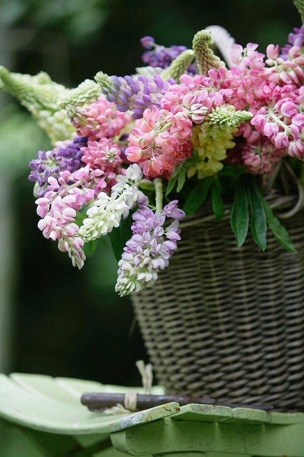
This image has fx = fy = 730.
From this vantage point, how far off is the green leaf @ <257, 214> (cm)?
102.4 cm.
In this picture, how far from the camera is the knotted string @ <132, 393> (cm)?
109.7 cm.
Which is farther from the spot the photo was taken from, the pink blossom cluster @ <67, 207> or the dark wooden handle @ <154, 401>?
The dark wooden handle.
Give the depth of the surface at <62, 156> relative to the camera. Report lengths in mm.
997 mm.
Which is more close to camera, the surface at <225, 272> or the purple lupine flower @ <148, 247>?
The purple lupine flower @ <148, 247>.
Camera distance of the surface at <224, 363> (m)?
1.090 m.
